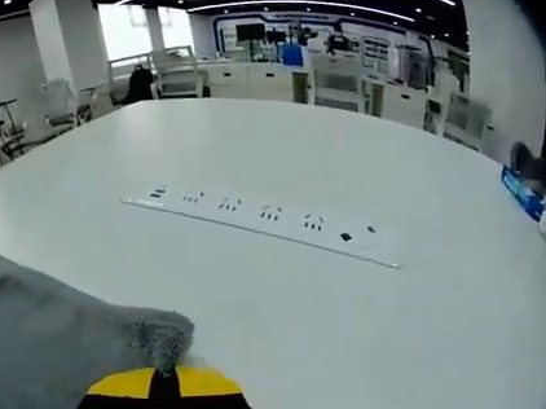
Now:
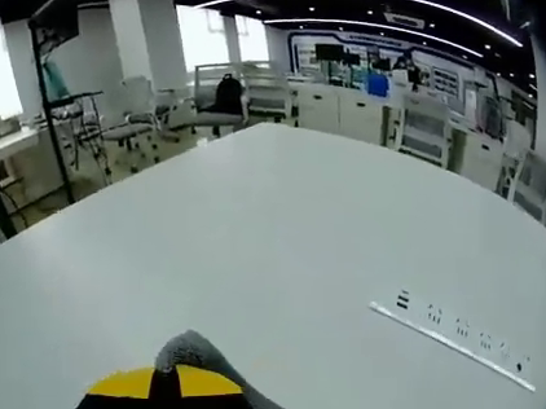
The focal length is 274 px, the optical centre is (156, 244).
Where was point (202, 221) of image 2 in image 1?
[35, 179]
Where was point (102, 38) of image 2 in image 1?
[26, 46]
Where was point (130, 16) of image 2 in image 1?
[50, 21]
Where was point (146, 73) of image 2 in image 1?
[66, 74]
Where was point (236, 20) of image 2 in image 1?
[158, 11]
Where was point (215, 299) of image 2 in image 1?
[17, 217]
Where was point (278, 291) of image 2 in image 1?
[57, 205]
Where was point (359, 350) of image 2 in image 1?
[94, 227]
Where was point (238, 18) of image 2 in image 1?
[161, 10]
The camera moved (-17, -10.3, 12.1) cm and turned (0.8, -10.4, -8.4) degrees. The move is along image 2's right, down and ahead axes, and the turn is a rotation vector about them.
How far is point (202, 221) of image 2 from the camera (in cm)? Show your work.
Match in image 1: (35, 179)
Lens distortion: too large to triangulate
Depth ≈ 34.8 cm
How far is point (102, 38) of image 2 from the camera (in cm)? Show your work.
Match in image 1: (26, 46)
Lens distortion: too large to triangulate
Depth ≈ 365.3 cm
